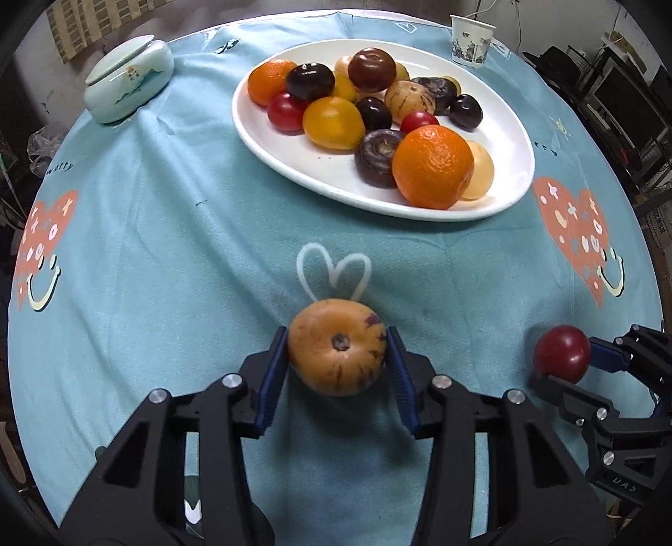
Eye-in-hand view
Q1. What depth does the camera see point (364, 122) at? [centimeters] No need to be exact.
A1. About 16 centimeters.

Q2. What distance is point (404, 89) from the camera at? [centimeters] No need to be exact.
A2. About 16 centimeters.

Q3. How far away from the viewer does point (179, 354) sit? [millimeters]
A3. About 121 millimeters.

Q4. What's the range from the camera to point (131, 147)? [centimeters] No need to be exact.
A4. About 18 centimeters.

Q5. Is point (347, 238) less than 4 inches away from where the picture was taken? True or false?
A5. False.

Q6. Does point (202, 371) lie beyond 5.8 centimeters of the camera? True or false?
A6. True.

